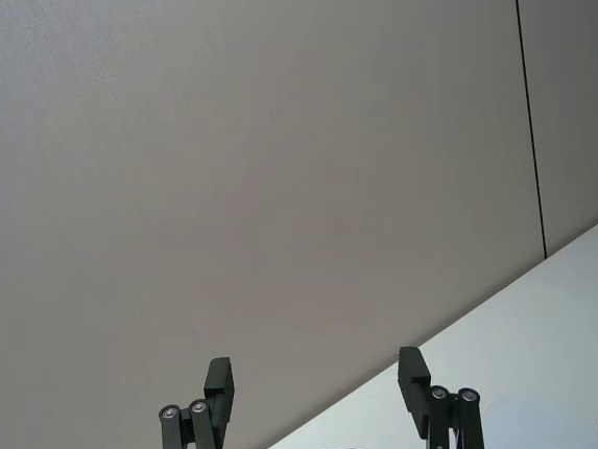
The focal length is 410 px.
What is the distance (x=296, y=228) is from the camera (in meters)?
0.36

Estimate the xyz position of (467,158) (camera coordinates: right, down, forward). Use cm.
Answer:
(18.4, -7.3, 45.3)

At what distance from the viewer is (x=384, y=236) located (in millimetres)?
411

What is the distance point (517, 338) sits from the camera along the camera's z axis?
0.42 m

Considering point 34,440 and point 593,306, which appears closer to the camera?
point 34,440

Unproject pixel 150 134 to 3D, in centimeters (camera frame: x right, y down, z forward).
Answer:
(-10.7, -6.5, 29.5)

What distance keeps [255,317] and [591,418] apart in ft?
0.91

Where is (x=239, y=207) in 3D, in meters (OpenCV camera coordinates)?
(-0.048, -0.014, 0.335)

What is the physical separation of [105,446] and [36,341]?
3.89 inches

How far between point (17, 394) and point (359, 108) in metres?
0.35

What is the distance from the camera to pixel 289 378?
379 mm

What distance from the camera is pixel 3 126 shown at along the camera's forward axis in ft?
0.83

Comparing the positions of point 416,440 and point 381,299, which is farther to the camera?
point 381,299

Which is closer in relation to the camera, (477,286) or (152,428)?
(152,428)

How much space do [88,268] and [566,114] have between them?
57.8cm

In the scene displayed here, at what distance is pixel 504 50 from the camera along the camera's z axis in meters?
0.46

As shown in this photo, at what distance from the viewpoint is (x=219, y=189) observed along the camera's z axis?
1.064 feet

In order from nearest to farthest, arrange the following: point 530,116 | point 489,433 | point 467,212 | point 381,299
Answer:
point 489,433
point 381,299
point 467,212
point 530,116

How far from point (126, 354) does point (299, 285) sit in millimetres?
151

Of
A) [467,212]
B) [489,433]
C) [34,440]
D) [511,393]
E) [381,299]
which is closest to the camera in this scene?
[34,440]

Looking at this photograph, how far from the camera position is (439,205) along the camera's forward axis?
0.44 metres

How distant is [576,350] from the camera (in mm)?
387

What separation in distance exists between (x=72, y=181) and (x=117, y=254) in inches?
2.31
